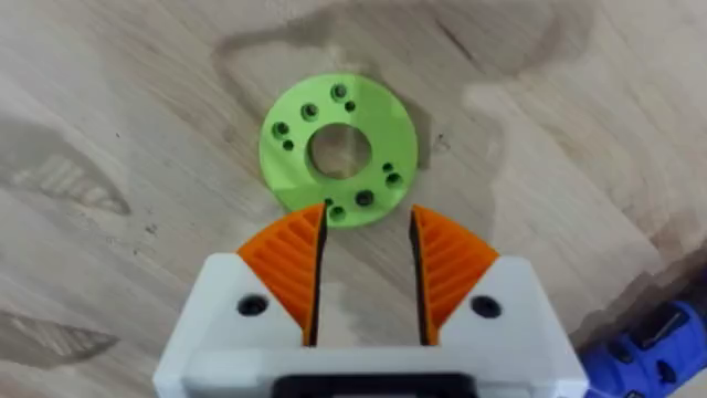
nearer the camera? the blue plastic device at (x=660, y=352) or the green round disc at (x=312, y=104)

The green round disc

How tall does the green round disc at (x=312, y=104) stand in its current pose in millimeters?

20 millimetres

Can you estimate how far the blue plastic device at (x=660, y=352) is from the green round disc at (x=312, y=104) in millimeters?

264 millimetres

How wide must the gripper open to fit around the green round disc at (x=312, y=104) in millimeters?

87 millimetres

